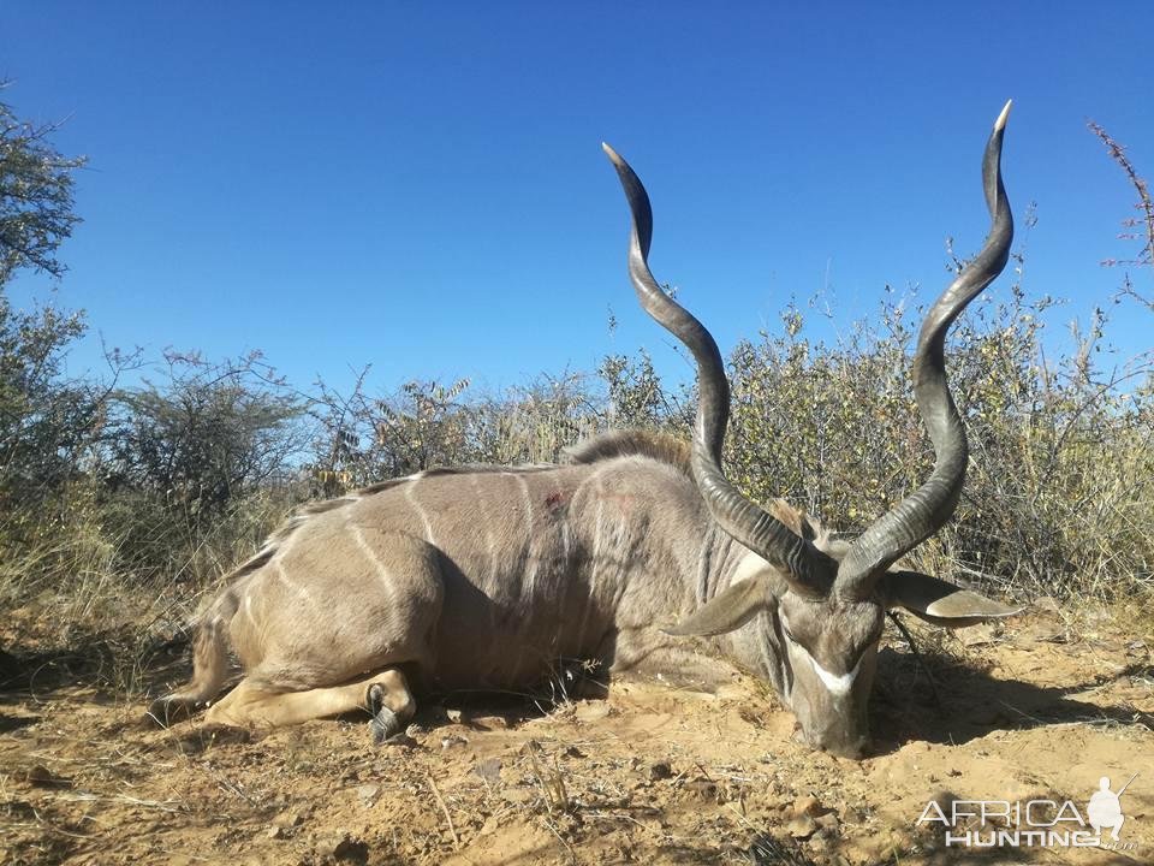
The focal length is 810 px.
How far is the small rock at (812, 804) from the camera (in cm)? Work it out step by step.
Edge pixels: (792, 807), (827, 810)
Actual span: about 9.4 cm
Span in the image = sqrt((827 - 792)^2 + (810 - 807)^2) = 35 px
Depth = focal length * actual span / span in the image = 810 * 9.4 / 35 = 217.5 cm
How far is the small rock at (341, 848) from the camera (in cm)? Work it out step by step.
Edge pixels: (314, 849), (368, 849)
Actual span: about 13.6 cm
Span in the image = 368 - 314 = 54 px
Depth = focal length * actual span / span in the image = 810 * 13.6 / 54 = 204.0 cm
